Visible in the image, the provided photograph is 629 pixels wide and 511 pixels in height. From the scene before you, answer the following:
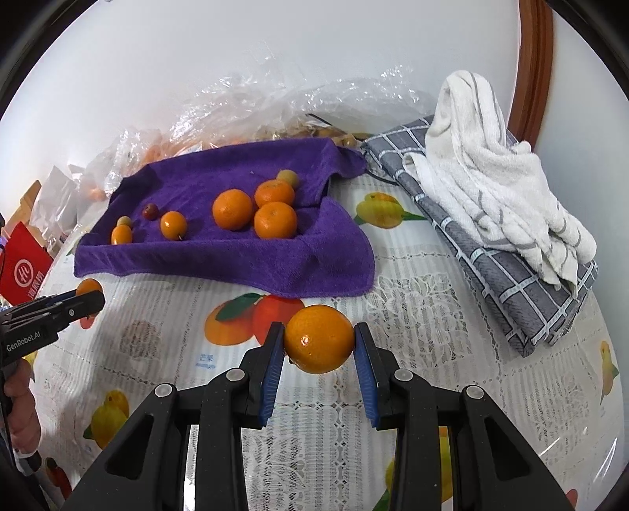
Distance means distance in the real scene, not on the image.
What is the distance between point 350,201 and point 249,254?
0.446ft

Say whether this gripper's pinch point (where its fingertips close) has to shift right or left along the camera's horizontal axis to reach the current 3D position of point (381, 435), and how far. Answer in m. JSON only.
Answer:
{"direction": "right", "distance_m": 0.038}

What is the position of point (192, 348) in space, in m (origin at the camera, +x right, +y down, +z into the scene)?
(-0.100, 0.064, 0.164)

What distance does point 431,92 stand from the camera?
271 mm

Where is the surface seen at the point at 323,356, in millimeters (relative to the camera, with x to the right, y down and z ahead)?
(2, 39, 101)

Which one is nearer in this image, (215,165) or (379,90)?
(379,90)

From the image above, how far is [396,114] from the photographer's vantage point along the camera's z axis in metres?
0.29

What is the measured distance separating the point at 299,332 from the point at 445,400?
0.07 metres

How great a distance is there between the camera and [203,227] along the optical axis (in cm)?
24.6

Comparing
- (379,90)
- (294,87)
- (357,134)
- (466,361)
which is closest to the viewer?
(466,361)

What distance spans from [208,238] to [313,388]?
0.590ft

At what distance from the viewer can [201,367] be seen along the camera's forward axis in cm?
15.5

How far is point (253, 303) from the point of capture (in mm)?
188

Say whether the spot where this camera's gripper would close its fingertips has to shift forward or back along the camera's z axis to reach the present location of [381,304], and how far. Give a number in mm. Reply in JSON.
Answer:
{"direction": "forward", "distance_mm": 51}

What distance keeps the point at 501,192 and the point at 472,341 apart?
0.13 meters

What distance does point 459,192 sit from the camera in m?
0.20

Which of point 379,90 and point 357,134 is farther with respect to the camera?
point 357,134

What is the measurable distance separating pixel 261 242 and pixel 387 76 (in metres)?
0.30

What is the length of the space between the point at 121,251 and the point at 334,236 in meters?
0.22

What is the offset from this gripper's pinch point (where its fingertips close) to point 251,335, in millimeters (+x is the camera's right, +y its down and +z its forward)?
(-52, 14, 42)

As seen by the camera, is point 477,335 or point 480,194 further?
point 480,194

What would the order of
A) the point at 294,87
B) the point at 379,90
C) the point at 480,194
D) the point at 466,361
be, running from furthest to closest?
the point at 294,87, the point at 379,90, the point at 480,194, the point at 466,361

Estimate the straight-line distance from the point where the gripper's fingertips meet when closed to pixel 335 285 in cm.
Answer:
6.0

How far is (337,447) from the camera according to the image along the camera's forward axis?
118 millimetres

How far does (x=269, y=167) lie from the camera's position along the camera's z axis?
0.32 m

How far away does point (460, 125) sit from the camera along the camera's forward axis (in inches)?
7.58

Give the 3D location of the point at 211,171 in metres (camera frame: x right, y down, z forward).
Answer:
(-0.166, -0.149, 0.327)
